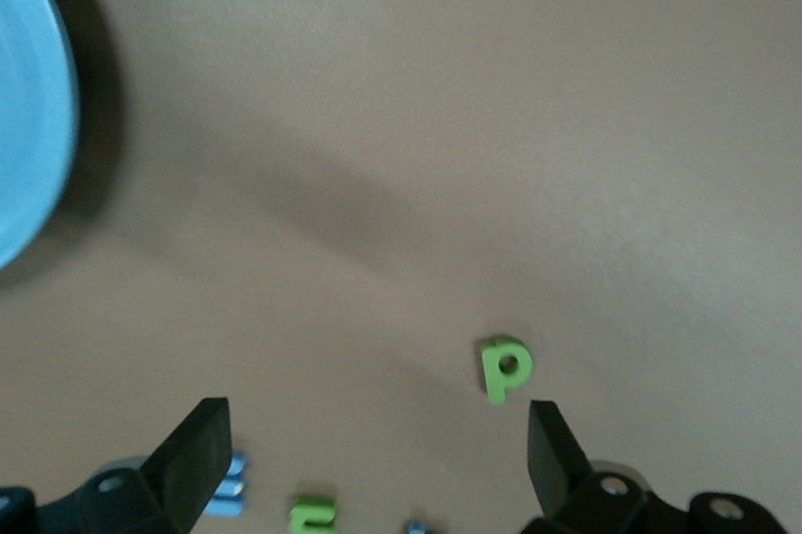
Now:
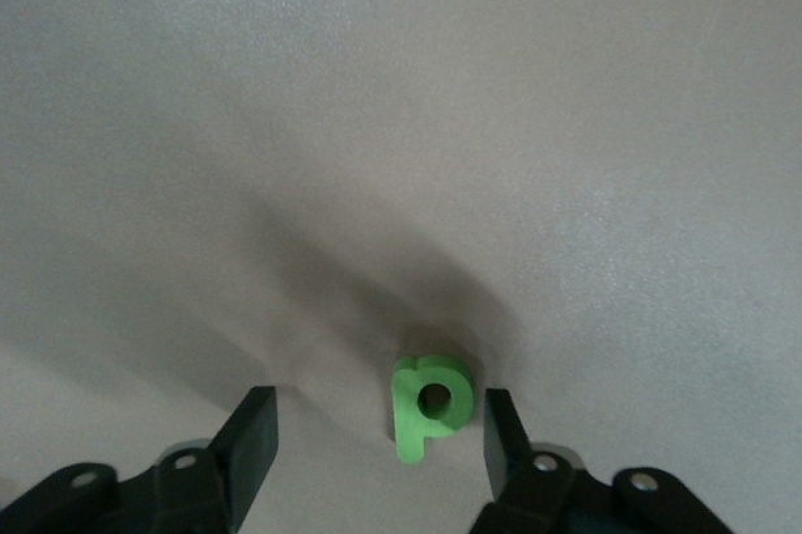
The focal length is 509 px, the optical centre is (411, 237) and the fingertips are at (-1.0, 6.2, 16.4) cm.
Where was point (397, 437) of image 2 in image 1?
[488, 390]
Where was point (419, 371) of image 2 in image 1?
[497, 347]
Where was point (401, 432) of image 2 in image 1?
[490, 386]
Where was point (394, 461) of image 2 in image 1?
[487, 405]
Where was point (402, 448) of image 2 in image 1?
[491, 396]
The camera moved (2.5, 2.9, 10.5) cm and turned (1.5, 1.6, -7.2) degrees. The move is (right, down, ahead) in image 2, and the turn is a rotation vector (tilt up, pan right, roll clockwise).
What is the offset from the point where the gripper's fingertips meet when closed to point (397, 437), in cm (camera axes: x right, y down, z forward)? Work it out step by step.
Match in image 1: (488, 390)
Lens distortion: small
Corrected for the turn = (488, 390) rotated by (-1.5, -1.6, 7.2) degrees = (453, 412)
Shift in x = 453 - 397 = 56 px
Pixels from centre = 453 - 411 = 42 px
Depth = (focal length * move right - pixels from centre * move ahead) / shift = (509 * 2.5 - 42 * 10.5) / 56 = (1272.5 - 441) / 56 = 831.5 / 56 = 14.8 cm
Right of the camera = (x - centre x) * depth / focal length = (397 - 411) * 14.8 / 509 = -0.4 cm
Down from the camera = (y - centre y) * depth / focal length = (437 - 237) * 14.8 / 509 = 5.8 cm
From the fingertips = (right, down, depth) - fingertips = (-0.4, 5.8, 14.8) - (-1.0, 6.2, 16.4) = (0.6, -0.4, -1.6) cm
Would closing now pinch that exact spot? yes
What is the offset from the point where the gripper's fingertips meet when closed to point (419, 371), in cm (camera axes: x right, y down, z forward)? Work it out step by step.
Match in image 1: (497, 347)
Lens distortion: small
Corrected for the turn = (497, 347) rotated by (-1.5, -1.6, 7.2) degrees = (468, 370)
Shift in x = 468 - 419 = 49 px
Pixels from centre = 468 - 411 = 57 px
Depth = (focal length * move right - pixels from centre * move ahead) / shift = (509 * 2.5 - 57 * 10.5) / 49 = (1272.5 - 598.5) / 49 = 674 / 49 = 13.8 cm
Right of the camera = (x - centre x) * depth / focal length = (419 - 411) * 13.8 / 509 = 0.2 cm
Down from the camera = (y - centre y) * depth / focal length = (371 - 237) * 13.8 / 509 = 3.6 cm
From the fingertips = (right, down, depth) - fingertips = (0.2, 3.6, 13.8) - (-1.0, 6.2, 16.4) = (1.2, -2.6, -2.6) cm
Would closing now pinch that exact spot? no
